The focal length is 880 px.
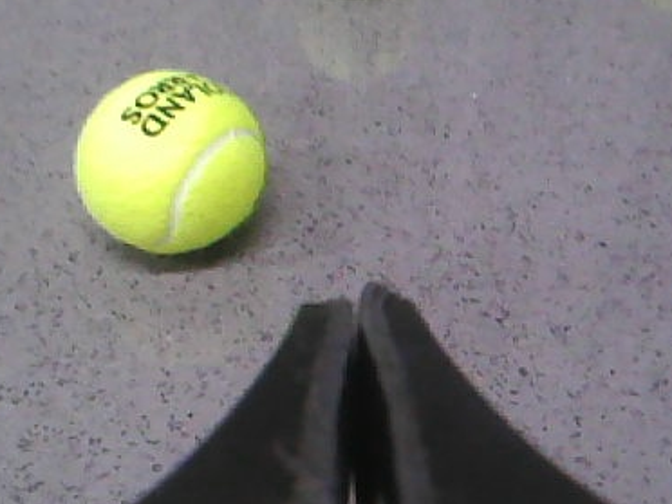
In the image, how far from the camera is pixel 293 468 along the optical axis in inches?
3.08

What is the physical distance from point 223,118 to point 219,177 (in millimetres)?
22

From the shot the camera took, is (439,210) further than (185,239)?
Yes

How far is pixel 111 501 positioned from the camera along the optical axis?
0.275 m

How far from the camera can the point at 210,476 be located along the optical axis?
0.078 m

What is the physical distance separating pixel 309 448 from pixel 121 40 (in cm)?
41.6

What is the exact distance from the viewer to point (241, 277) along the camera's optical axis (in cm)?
33.7

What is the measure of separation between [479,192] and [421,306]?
0.222 feet

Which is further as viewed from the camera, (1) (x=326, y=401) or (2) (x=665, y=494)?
(2) (x=665, y=494)

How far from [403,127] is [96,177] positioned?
5.86 inches

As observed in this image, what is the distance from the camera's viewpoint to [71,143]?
39.9 centimetres

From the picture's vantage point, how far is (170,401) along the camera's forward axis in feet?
0.981

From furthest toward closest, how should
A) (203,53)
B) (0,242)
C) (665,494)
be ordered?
(203,53) → (0,242) → (665,494)

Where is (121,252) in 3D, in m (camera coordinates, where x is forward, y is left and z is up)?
(0.349, 0.083, 0.000)

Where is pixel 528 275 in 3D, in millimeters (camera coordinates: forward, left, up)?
(333, -72, -9)

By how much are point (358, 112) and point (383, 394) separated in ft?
1.065

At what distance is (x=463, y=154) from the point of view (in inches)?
15.16

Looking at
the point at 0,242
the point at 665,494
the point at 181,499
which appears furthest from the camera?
the point at 0,242

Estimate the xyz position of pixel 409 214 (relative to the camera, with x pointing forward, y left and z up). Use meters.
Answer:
(0.359, -0.030, 0.015)

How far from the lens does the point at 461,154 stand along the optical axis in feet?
1.263

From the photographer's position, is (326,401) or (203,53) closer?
(326,401)

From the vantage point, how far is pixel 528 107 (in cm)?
40.8

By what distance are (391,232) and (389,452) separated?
0.267m
